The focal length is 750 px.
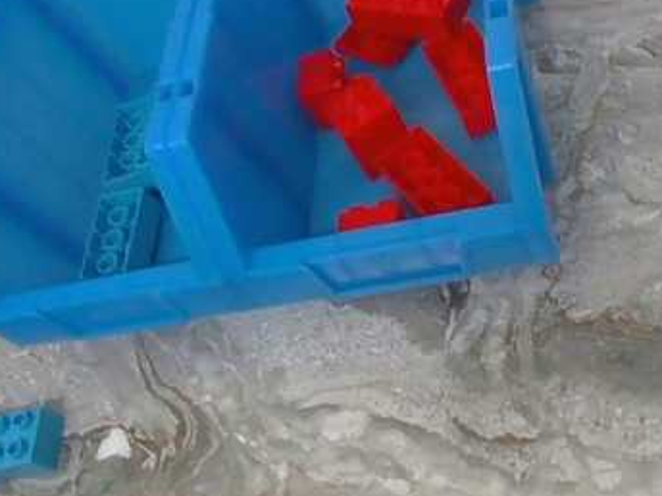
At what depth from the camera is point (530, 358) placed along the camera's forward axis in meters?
0.335

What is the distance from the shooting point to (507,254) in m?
0.328

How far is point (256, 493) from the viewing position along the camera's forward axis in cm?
35.9

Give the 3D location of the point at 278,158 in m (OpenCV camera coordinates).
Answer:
(-0.026, -0.046, 0.408)

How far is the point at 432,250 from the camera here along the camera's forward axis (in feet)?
1.085

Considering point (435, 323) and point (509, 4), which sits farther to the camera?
point (435, 323)

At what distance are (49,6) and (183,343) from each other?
23.4 cm

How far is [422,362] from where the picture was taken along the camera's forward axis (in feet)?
1.173

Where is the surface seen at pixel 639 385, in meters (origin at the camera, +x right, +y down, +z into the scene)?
(0.133, 0.059, 0.306)

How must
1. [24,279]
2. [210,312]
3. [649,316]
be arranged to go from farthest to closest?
1. [24,279]
2. [210,312]
3. [649,316]

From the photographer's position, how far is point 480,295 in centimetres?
36.3

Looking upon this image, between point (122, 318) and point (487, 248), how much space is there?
19.8cm

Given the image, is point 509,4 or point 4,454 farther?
point 4,454

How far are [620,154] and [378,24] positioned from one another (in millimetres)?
159

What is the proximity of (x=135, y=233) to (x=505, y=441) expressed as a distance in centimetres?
24.8

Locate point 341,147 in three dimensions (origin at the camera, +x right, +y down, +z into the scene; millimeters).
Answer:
(7, -58, 449)

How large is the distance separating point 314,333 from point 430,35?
0.585 feet

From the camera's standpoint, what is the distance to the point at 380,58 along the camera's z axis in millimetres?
458

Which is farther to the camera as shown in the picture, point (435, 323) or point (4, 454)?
point (4, 454)

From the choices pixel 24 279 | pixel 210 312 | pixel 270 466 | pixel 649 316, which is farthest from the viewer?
pixel 24 279

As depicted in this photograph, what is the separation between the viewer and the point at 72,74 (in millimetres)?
512

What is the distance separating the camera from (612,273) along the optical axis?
33.9 centimetres

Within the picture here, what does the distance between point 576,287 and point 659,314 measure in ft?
0.134
